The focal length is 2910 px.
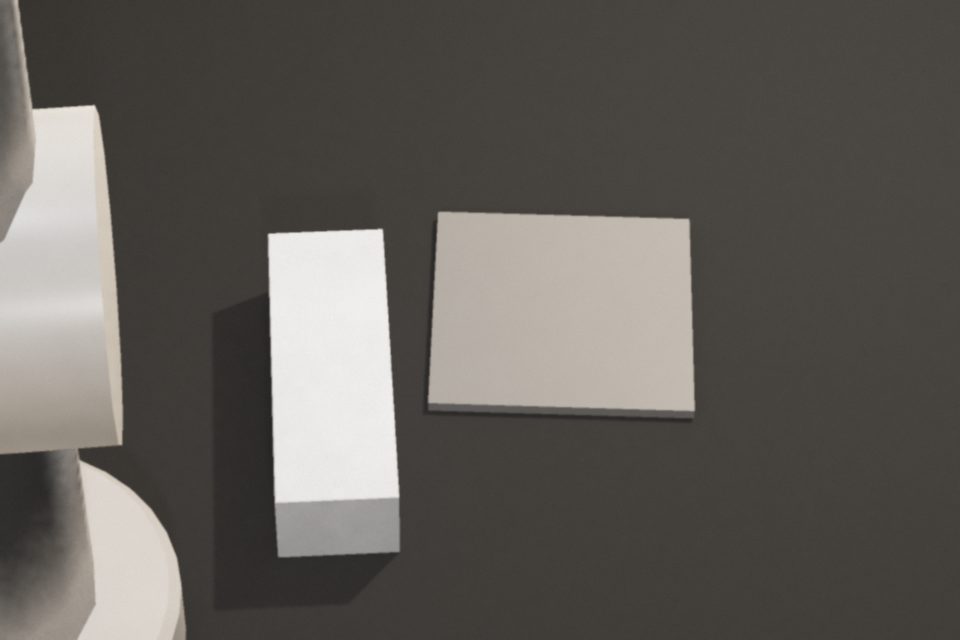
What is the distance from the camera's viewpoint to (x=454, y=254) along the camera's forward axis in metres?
1.18

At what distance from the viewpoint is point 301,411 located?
3.558 feet

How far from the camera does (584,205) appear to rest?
120.5cm

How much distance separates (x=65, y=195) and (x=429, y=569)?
0.27 meters

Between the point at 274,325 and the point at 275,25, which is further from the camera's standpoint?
the point at 275,25

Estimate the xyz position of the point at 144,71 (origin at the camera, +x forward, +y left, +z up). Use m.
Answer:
(1.255, 0.145, 0.107)

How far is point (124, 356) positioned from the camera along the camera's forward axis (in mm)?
1146

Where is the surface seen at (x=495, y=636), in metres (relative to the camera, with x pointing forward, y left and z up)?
(1.058, -0.006, -0.115)

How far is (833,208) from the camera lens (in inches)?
47.46

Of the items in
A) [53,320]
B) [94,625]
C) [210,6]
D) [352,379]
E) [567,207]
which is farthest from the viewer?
[210,6]

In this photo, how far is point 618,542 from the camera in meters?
1.09

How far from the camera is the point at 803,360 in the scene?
1.15 metres

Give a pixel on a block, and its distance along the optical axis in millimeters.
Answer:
(332, 395), 1090 millimeters

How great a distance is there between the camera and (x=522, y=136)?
1232 millimetres

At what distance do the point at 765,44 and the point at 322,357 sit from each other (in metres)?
0.28

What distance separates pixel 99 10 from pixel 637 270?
0.919 feet

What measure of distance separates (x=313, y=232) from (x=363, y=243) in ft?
0.07

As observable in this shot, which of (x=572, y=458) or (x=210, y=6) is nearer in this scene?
(x=572, y=458)
